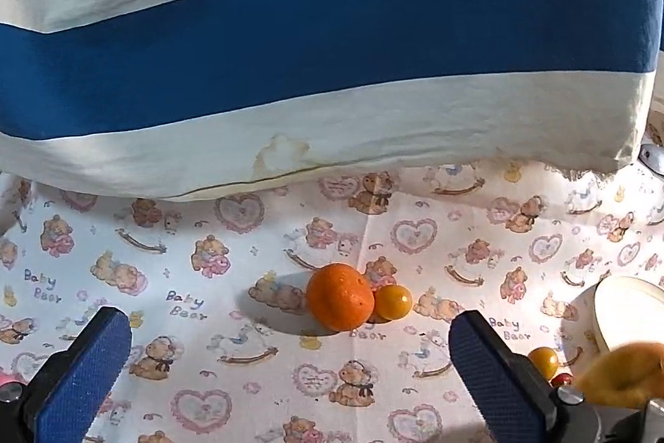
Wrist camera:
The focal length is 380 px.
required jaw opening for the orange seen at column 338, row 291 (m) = 0.045
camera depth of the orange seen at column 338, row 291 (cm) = 25.0
